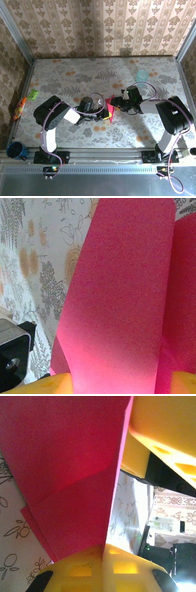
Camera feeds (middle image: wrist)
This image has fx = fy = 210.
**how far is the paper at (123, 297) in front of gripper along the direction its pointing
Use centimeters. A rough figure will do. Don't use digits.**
One centimetre.

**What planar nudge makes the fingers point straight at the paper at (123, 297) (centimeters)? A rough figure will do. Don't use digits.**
Right: zero centimetres and up: four centimetres.

